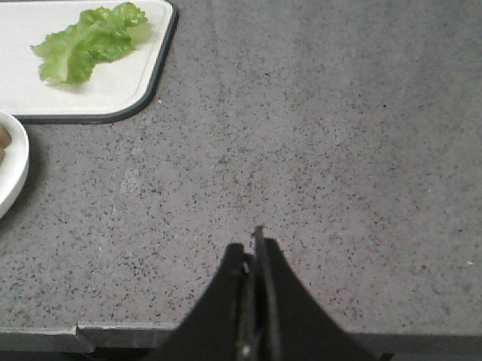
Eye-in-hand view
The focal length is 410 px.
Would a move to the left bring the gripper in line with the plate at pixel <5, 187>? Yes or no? yes
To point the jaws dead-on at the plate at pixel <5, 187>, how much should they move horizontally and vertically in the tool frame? 8.0 in left and 2.8 in down
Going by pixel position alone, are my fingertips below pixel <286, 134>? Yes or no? yes
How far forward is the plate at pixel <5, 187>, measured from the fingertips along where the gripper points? about 8.5 in
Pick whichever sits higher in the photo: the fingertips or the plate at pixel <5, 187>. the plate at pixel <5, 187>
